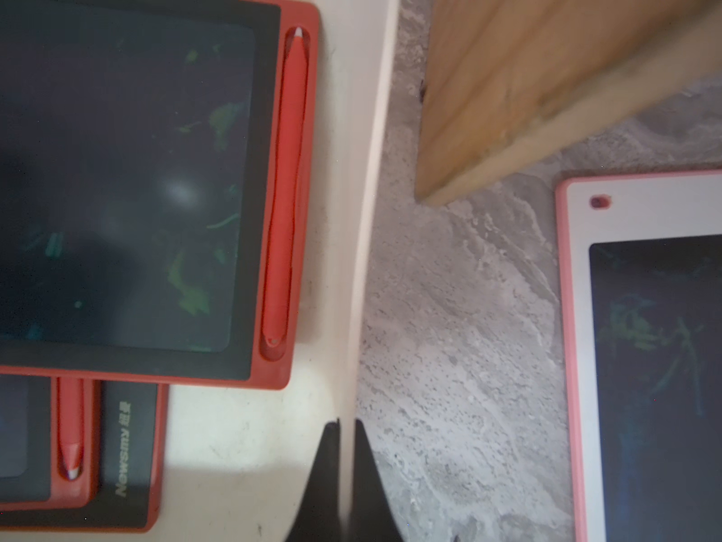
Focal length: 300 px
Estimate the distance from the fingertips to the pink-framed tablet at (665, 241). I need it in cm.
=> 17.4
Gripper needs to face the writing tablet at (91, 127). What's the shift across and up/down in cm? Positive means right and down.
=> (-9.4, -8.1)
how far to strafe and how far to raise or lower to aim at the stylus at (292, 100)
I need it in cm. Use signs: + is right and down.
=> (-1.9, -8.9)
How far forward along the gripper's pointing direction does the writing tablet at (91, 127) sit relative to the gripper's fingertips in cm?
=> 6.0
